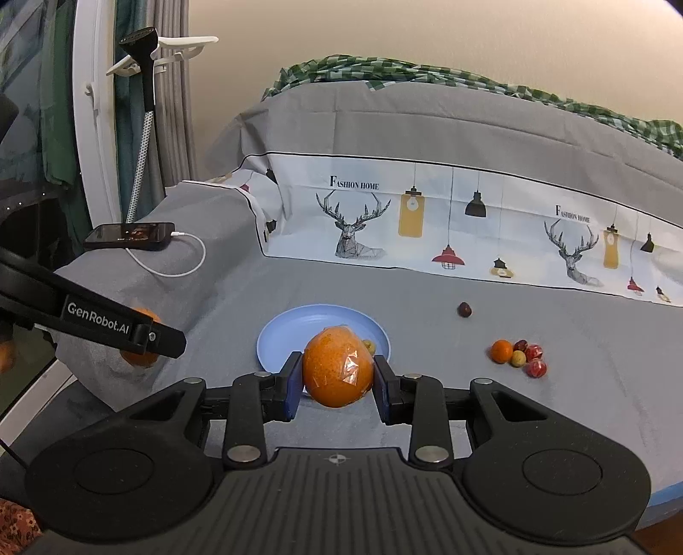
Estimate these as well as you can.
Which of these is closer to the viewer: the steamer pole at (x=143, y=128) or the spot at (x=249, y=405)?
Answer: The spot at (x=249, y=405).
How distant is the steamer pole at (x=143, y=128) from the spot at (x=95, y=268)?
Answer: 57.4 cm.
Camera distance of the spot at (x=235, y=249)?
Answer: 63.1 cm.
